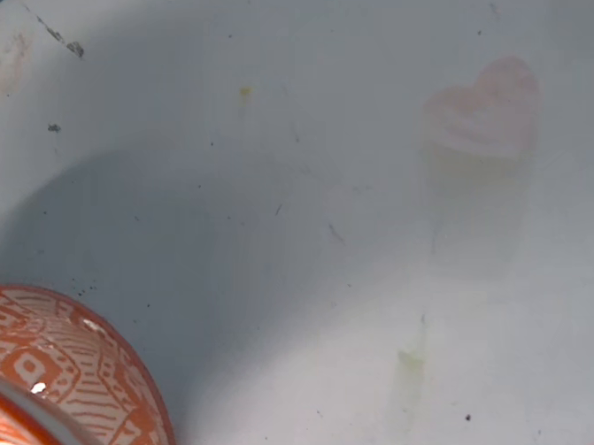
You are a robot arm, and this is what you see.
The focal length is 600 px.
how far away is the point at column 288, row 351 from the camera in this shot
(in cm) Return JSON.

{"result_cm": 21.9}

Let me check the distance from the point at column 251, row 180 to the point at column 516, row 5. (in cm) Return JSON.

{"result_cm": 10.6}

Guess how far the point at column 374, row 86 is from the lens. (in cm) Return JSON.

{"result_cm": 23.8}

Is the separation between the point at column 251, row 180 and the camera under 50 cm? Return JSON.

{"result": true}

Say how far the point at column 476, row 91 is from the point at column 565, row 164. (in cm) Return JSON.

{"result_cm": 3.7}

Tell me how far into the scene the point at column 565, row 164 sits, measured from the camera. (in cm) Return JSON.

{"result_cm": 22.9}

Work out how far the point at column 365, row 354 is from the camera's viewpoint. (in cm) Return JSON.

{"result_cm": 21.8}

